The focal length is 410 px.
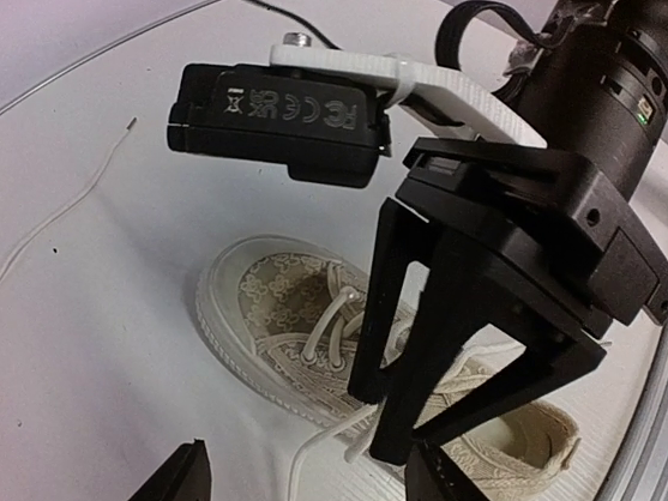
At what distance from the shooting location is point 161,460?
214mm

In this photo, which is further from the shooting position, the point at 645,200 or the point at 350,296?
the point at 645,200

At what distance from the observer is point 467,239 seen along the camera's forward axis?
0.321ft

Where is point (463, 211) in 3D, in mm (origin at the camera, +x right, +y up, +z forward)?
(34, 10, 104)

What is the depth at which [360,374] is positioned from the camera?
0.527 ft

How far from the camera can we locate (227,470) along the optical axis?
21.6 cm

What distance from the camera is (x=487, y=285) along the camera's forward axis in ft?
0.29

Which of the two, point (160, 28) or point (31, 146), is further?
point (160, 28)

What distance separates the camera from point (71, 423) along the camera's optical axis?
0.707 feet

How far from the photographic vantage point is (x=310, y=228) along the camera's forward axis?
315 mm

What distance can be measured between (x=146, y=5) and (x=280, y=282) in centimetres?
51.9

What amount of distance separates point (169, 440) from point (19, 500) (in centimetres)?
12.4

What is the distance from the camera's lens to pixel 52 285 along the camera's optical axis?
0.27 metres

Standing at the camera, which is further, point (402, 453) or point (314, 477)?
point (314, 477)

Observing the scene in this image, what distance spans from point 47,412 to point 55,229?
6.21 inches

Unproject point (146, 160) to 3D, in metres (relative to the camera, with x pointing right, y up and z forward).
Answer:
(-0.171, 0.084, 0.342)

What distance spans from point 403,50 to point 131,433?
502 mm

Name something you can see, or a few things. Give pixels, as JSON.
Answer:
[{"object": "lace strand", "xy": [295, 488]}]
